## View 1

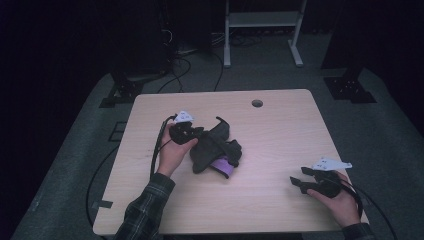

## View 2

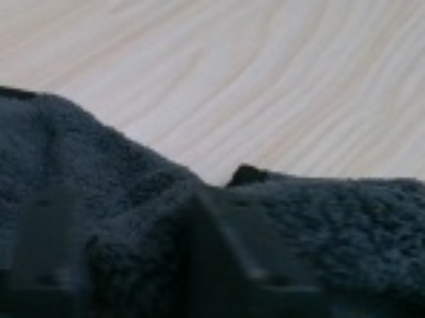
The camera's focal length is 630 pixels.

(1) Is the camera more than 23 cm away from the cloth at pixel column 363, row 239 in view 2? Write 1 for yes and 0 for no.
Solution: 0
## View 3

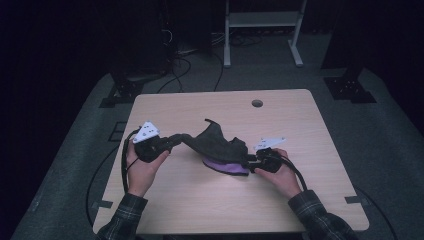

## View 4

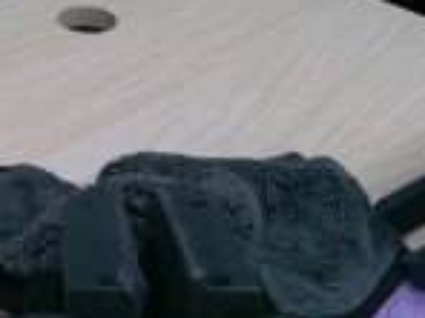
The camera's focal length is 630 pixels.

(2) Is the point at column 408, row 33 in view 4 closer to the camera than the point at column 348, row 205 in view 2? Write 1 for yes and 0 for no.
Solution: 0
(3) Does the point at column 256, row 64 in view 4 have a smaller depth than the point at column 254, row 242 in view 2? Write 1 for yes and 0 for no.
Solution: 0
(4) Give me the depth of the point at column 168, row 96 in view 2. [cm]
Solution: approximately 28.0 cm
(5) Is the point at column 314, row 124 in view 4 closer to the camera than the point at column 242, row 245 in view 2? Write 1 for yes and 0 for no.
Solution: 0
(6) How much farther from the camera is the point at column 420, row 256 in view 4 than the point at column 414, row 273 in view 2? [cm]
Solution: 17.7 cm
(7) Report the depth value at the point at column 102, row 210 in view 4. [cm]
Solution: approximately 10.3 cm
